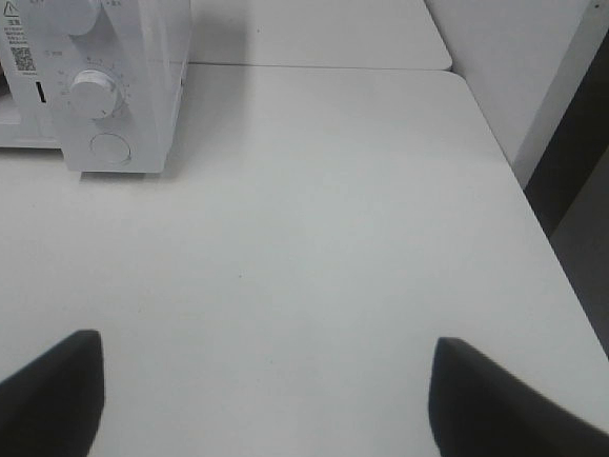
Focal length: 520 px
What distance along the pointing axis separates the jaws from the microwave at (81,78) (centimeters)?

35.1 centimeters.

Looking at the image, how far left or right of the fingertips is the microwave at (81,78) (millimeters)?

Left 149 millimeters.

